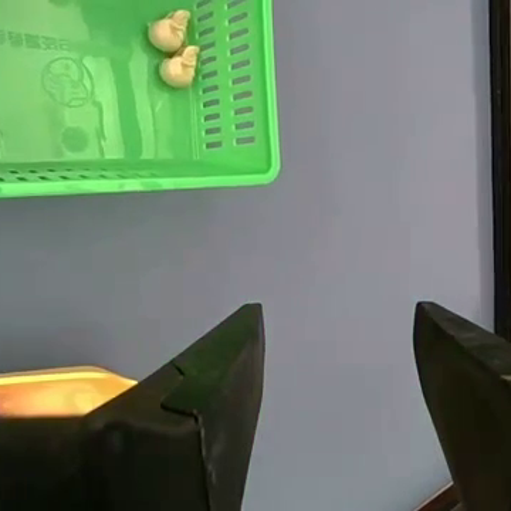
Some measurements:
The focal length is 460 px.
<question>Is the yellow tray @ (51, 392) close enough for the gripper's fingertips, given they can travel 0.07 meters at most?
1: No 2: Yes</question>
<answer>1</answer>
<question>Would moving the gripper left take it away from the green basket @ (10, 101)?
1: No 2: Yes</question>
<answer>1</answer>
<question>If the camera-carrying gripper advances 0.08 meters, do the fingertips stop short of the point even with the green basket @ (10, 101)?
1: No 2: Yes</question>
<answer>2</answer>
